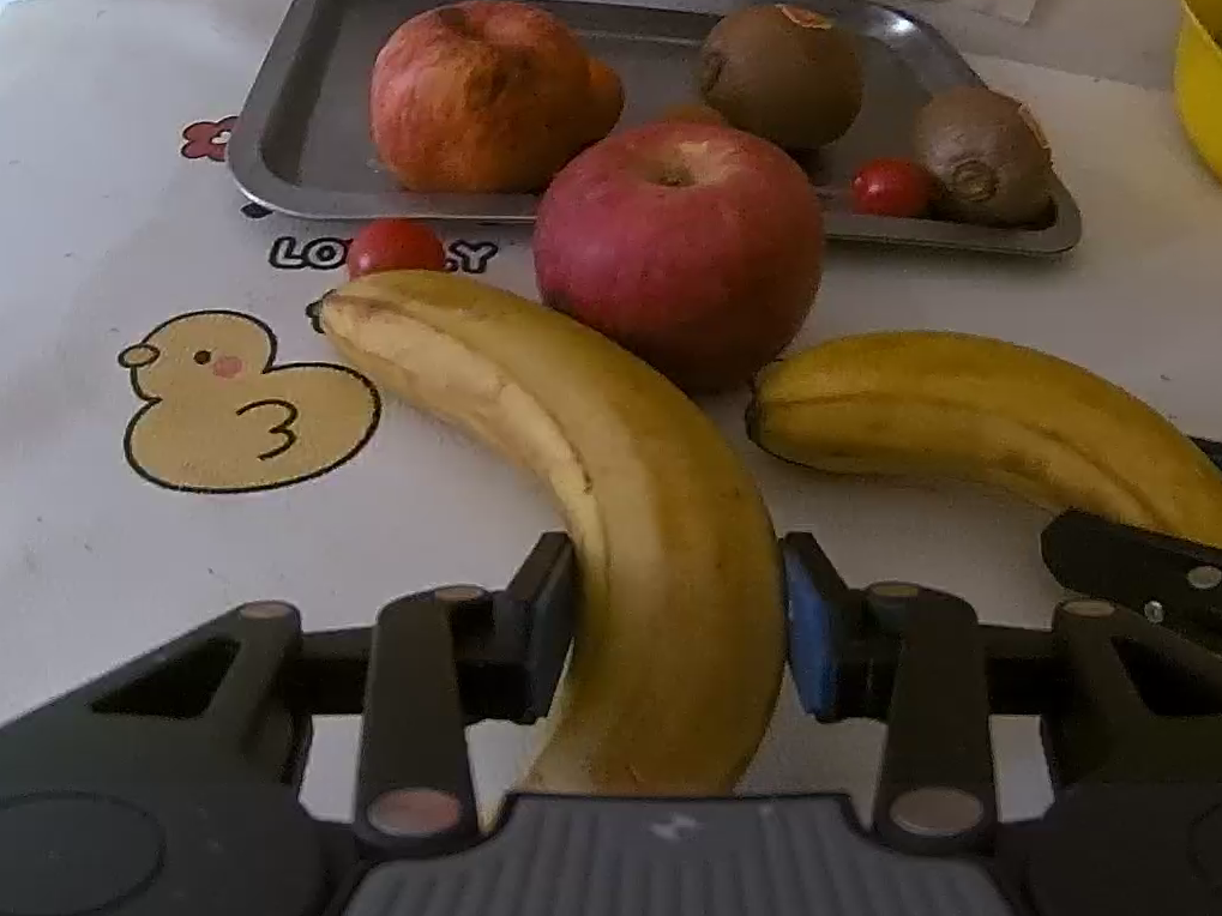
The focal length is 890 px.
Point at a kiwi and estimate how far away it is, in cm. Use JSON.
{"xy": [777, 67], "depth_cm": 30.3}
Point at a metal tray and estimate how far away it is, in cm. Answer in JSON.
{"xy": [298, 148], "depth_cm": 27.5}
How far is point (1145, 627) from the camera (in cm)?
8.9
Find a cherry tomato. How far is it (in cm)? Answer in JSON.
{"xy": [384, 246], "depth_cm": 22.0}
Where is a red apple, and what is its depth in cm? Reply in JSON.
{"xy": [678, 240], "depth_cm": 19.4}
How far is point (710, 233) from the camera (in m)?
0.195
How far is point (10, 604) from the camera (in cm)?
14.1
